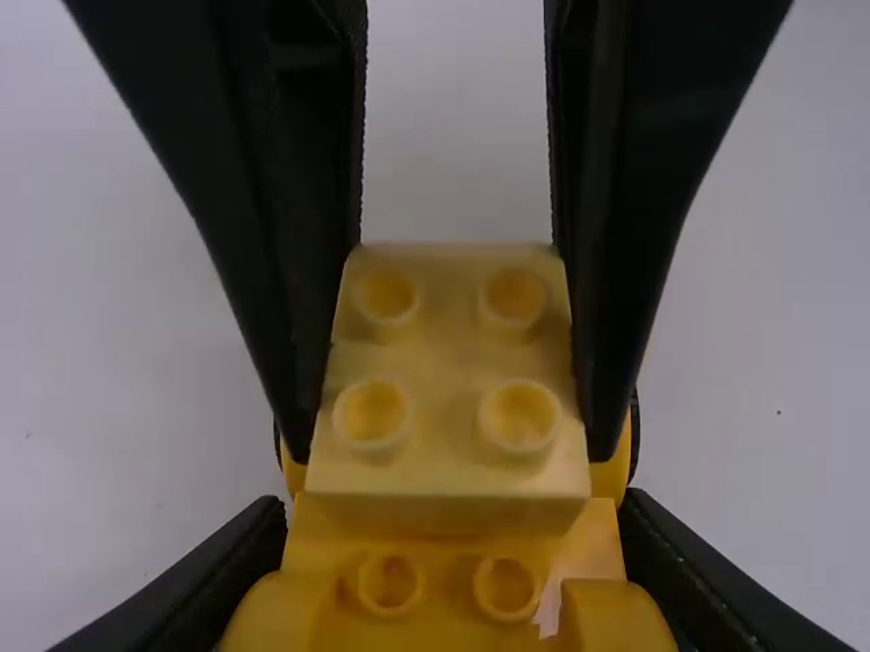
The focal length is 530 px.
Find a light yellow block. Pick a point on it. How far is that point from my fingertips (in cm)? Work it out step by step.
Where the fingertips would meet: pixel (449, 523), depth ≈ 9.5 cm
Light yellow block: pixel (439, 325), depth ≈ 7.4 cm
Forward = object depth − fingertip depth = 7.4 − 9.5 = -2.1 cm
Right of the fingertips ≈ -0.1 cm
Down from the fingertips ≈ -3.5 cm
Straight-line distance = √(forward² + right² + down²) = √((-2.1)² + (-0.1)² + (-3.5)²) = 4.1 cm
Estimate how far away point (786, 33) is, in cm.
21.6
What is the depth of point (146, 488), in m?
0.107
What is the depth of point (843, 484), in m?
0.107
